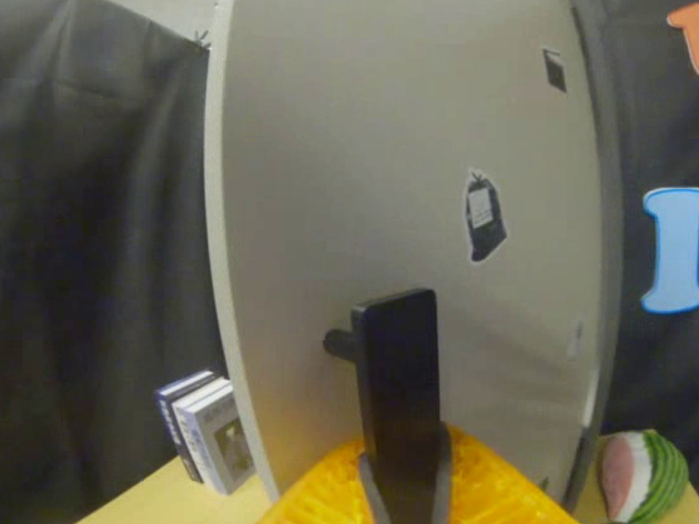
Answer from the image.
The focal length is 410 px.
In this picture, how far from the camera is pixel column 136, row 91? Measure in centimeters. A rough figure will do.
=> 87
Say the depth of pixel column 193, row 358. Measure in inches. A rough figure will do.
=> 40
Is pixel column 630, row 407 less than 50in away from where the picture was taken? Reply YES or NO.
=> YES
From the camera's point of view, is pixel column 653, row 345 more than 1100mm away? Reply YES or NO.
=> NO
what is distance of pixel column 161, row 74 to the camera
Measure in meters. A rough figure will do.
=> 0.93
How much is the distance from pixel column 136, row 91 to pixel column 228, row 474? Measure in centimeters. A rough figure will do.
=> 103
